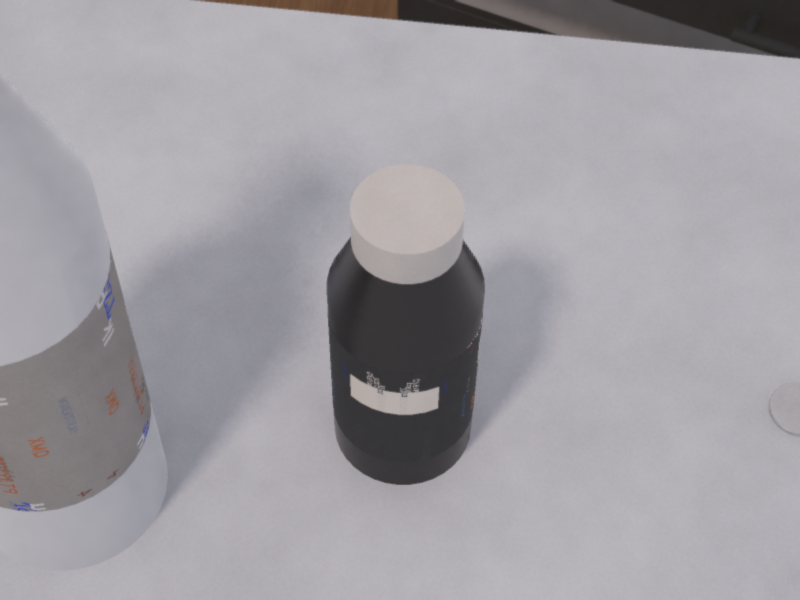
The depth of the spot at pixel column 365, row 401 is 41.1 cm.
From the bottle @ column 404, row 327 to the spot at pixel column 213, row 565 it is 10.7 cm.
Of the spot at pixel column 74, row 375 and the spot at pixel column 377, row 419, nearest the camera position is the spot at pixel column 74, row 375.
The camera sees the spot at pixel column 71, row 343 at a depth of 34.5 cm.
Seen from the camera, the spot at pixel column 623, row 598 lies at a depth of 42.6 cm.
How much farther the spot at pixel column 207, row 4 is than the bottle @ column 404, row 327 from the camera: 19.2 cm.
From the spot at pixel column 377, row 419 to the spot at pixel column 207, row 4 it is 23.0 cm.
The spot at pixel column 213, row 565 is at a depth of 43.1 cm.
